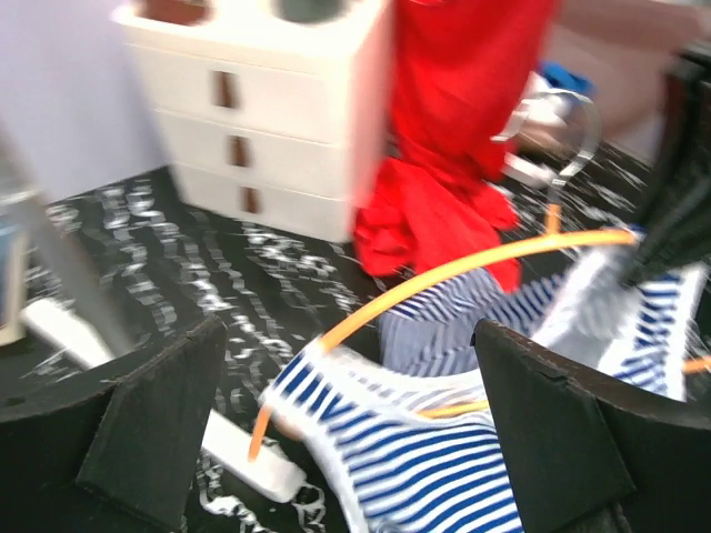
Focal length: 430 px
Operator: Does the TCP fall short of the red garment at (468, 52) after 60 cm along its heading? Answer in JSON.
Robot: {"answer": false}
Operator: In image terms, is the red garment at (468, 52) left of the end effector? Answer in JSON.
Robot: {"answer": false}
